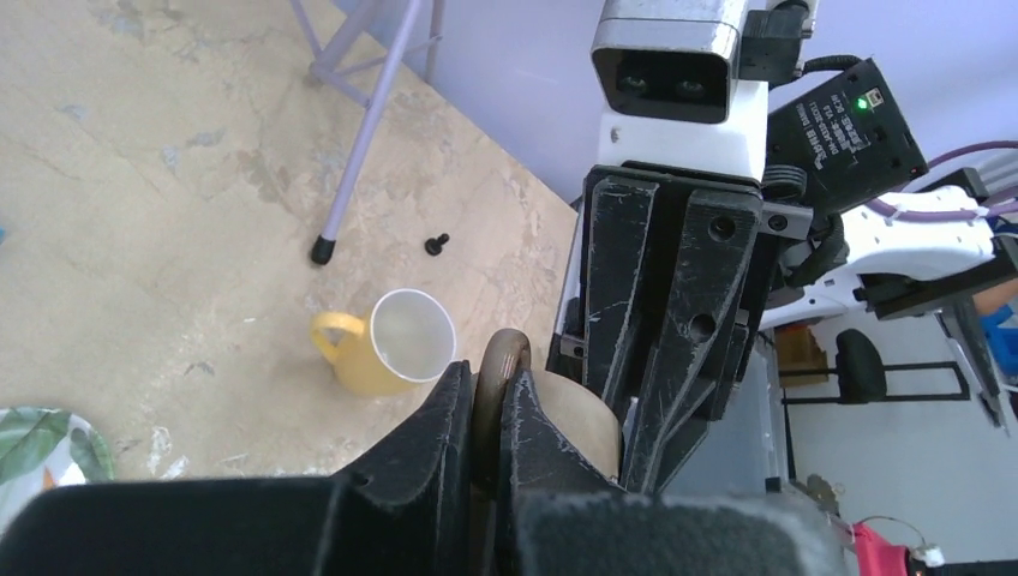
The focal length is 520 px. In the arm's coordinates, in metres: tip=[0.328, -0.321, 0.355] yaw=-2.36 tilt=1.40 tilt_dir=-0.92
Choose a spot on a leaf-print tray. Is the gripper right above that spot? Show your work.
Leaf-print tray: pixel (54, 453)
Where the gripper would land: (489, 376)
Gap right in the image ≈ -0.108 m
Gap up in the image ≈ 0.020 m, after correcting for the viewing angle (in raw pixels, the point is below the landing spot)
Image right, in the arm's axes = (cos(yaw), sin(yaw)) = (cos(-2.36), sin(-2.36)) = (-0.710, -0.704)
Image up, in the arm's axes = (-sin(yaw), cos(yaw)) = (0.704, -0.710)
Move = gap right · image right + gap up · image up = -0.108 · (-0.710, -0.704) + 0.020 · (0.704, -0.710) = (0.091, 0.062) m
Target = tip + move = (0.328, -0.321) + (0.091, 0.062) = (0.419, -0.259) m
Length of the move = √(0.091² + 0.062²) = 0.110 m
Lined up (within 0.02 m)? 0.110 ≥ 0.02, so no
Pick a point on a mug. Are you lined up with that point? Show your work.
Mug: pixel (387, 333)
Where the gripper would land: (489, 376)
Gap right in the image ≈ 0.091 m, after correcting for the viewing angle (in raw pixels, the point is left of the landing spot)
Gap up in the image ≈ 0.148 m
Image right, in the arm's axes = (cos(yaw), sin(yaw)) = (cos(-2.36), sin(-2.36)) = (-0.710, -0.704)
Image up, in the arm's axes = (-sin(yaw), cos(yaw)) = (0.704, -0.710)
Move = gap right · image right + gap up · image up = 0.091 · (-0.710, -0.704) + 0.148 · (0.704, -0.710) = (0.040, -0.169) m
Target = tip + move = (0.328, -0.321) + (0.040, -0.169) = (0.368, -0.490) m
Length of the move = √(0.040² + (-0.169)²) = 0.174 m
Lined up (within 0.02 m)? 0.174 ≥ 0.02, so no
